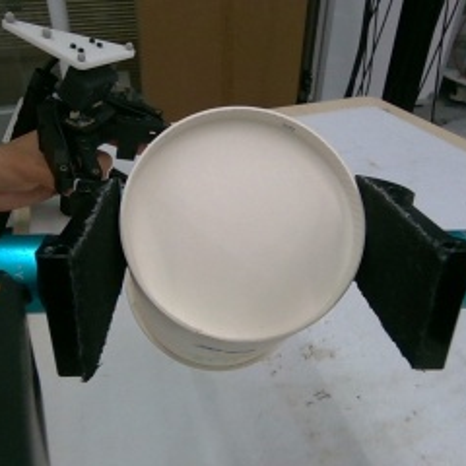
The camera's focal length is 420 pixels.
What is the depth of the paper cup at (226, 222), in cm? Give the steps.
True size ≈ 5.6 cm
Edges: (165, 131), (299, 328)
Size in pixels = √((299 − 165)² + (328 − 131)²) = 238 px
Depth = focal length × true size ÷ size in pixels = 420 × 5.6 ÷ 238 = 9.9 cm
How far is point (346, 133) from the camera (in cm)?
55.9
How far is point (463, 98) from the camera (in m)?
2.604
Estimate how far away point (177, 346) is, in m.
0.112
